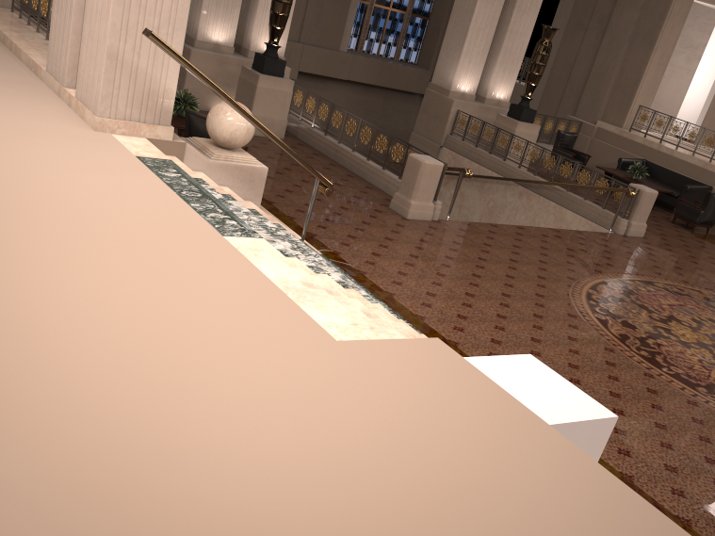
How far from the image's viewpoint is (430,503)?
11.1 feet

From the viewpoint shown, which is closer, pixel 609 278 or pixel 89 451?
pixel 89 451

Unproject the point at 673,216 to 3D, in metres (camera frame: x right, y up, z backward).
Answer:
(6.54, 1.05, -17.57)

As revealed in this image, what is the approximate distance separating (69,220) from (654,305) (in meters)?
7.95

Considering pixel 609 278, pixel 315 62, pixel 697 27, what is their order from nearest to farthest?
1. pixel 609 278
2. pixel 315 62
3. pixel 697 27

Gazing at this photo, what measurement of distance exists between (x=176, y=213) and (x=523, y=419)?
9.92 ft

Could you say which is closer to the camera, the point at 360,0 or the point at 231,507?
the point at 231,507

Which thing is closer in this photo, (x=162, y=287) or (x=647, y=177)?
(x=162, y=287)

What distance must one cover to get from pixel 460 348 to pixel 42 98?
15.4 ft

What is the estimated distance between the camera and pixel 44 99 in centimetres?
827

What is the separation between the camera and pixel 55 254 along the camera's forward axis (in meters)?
4.80

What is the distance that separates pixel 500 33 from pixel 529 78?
1633 millimetres

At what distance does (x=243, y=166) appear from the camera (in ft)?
28.2

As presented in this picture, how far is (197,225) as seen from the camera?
5940 mm

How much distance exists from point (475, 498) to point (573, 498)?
0.53 meters

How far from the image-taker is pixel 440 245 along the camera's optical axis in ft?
35.5

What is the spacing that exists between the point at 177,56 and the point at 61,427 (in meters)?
4.57

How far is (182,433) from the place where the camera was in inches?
134

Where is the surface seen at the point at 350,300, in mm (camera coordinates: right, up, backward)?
(-49, -238, -6124)

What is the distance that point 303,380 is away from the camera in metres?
4.14

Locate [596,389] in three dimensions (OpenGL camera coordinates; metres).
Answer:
(2.22, -1.13, -7.64)

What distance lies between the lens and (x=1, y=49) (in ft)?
32.8

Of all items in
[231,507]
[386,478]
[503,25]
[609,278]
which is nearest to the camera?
[231,507]
